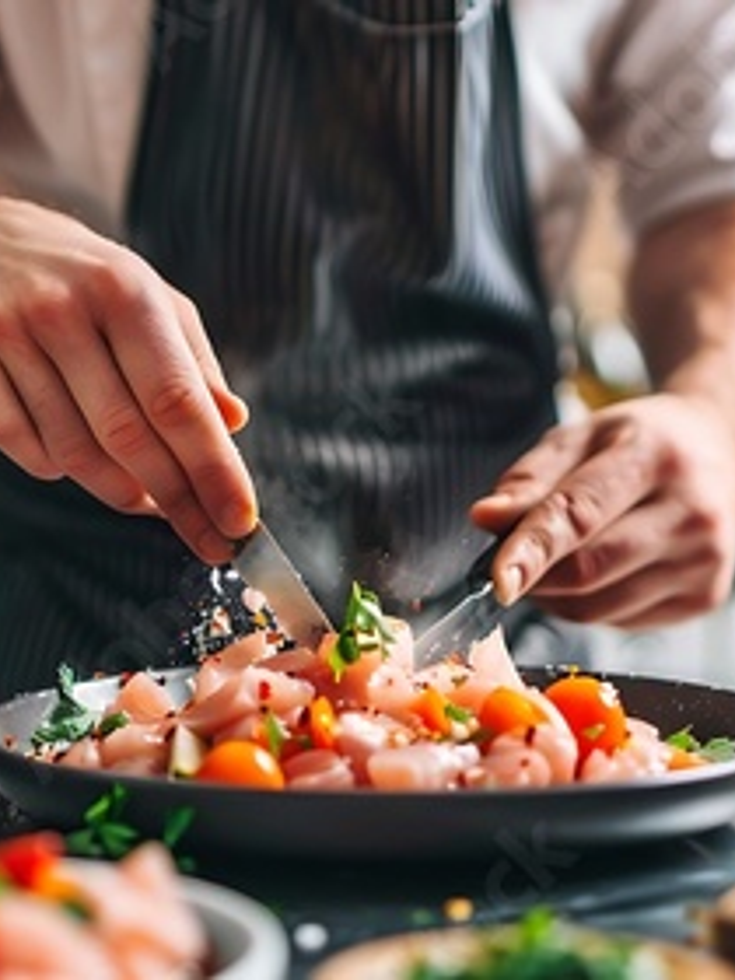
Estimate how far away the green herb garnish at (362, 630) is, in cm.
131.7
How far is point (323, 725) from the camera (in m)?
1.224
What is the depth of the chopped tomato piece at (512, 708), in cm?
123.3
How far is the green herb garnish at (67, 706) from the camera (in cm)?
135.9
